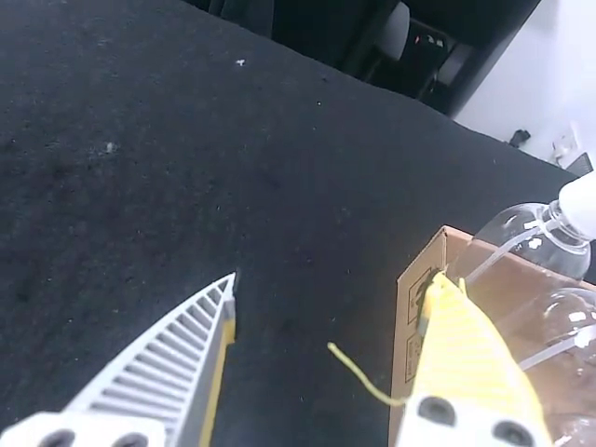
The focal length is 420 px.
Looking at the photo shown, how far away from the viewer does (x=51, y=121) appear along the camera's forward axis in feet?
0.847

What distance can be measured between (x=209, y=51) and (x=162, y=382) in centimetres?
32.8

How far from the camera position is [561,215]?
0.156 meters

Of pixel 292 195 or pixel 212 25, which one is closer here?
pixel 292 195

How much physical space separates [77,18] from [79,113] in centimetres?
12.0

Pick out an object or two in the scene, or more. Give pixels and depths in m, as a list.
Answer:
- bottles (531,234): 0.164 m

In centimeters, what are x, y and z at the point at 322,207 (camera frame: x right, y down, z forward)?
(2.3, -0.7, 27.6)

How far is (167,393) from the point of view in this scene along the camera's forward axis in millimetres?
84

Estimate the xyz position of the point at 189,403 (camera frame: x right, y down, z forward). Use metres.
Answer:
(-0.019, 0.036, 0.083)

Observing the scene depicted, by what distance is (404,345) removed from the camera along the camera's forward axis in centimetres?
21.3

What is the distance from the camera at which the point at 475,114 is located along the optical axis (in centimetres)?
169.1

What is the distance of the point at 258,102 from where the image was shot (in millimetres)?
332

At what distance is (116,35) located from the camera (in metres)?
0.337

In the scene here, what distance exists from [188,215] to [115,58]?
158mm

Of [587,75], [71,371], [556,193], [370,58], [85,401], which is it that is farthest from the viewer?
[587,75]

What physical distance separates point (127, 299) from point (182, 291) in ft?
0.084

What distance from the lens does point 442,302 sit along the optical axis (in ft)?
0.386

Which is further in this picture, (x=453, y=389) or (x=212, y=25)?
(x=212, y=25)
